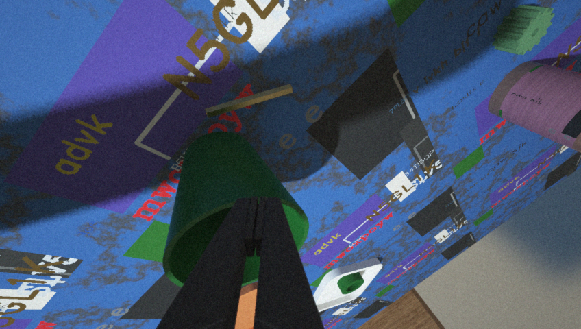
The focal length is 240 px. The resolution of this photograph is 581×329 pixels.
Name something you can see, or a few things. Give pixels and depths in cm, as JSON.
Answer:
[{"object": "tray", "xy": [334, 290], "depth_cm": 50.4}, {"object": "gear", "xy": [523, 29], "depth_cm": 21.7}, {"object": "cup", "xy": [216, 188], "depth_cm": 12.5}]

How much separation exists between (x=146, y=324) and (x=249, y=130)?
31.6cm

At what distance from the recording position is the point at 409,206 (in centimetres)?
40.3

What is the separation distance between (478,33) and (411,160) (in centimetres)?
15.4

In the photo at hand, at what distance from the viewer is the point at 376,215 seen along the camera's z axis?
378 mm

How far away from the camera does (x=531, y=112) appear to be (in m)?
0.27

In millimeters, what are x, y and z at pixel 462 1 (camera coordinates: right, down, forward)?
(149, -140, 203)

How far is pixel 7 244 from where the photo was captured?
0.595ft

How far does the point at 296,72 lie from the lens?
185 millimetres

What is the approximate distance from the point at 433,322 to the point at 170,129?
7.342 ft

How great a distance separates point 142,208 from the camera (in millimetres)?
207

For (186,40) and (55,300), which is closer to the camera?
(186,40)

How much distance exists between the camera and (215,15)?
0.14m

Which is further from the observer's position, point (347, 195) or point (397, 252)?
point (397, 252)

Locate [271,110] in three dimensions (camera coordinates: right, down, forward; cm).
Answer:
(-1.6, -4.6, 19.6)

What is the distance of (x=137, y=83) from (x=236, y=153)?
7.6 centimetres

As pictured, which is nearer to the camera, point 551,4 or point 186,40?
point 186,40

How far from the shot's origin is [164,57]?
0.483ft
